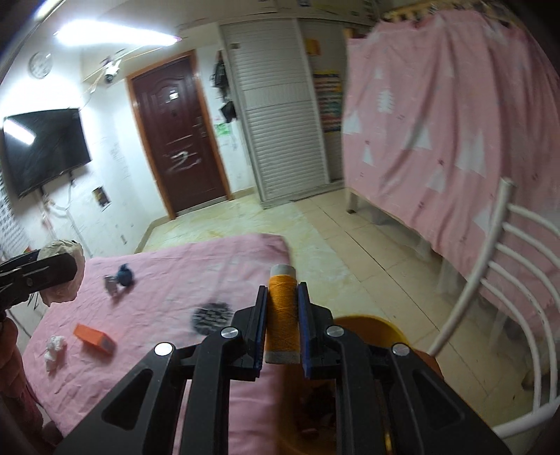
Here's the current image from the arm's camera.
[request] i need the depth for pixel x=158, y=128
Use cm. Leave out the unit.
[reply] 201.7
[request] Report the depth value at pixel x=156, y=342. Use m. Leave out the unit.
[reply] 0.200
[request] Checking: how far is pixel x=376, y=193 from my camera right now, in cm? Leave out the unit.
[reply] 136.0
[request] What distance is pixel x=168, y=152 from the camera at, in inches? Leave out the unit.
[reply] 87.1
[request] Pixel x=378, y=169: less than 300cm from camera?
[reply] yes
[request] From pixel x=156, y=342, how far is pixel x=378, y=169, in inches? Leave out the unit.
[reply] 57.4
